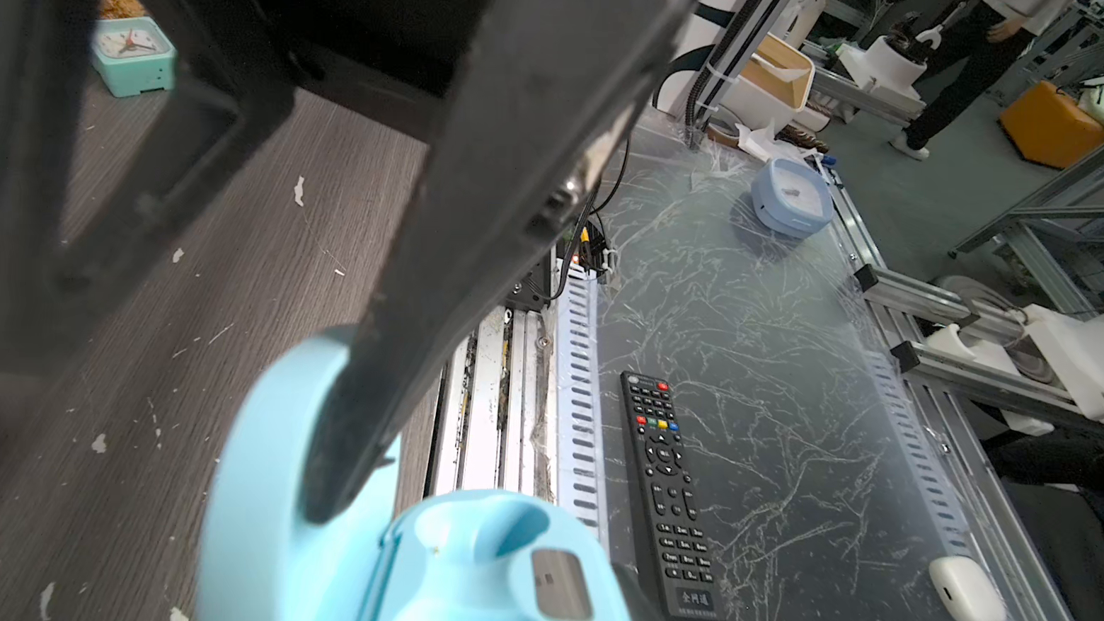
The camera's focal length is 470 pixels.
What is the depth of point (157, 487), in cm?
27.0
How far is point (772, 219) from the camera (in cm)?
62.6
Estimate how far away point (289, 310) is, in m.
0.356
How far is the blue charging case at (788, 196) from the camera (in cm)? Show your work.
Real size ≈ 10.5 cm
Endpoints: (761, 169), (820, 228)
Size in the image = √((820 − 761)² + (228 − 169)²) = 83 px
Depth = focal length × real size ÷ size in the image = 470 × 10.5 ÷ 83 = 59.5 cm
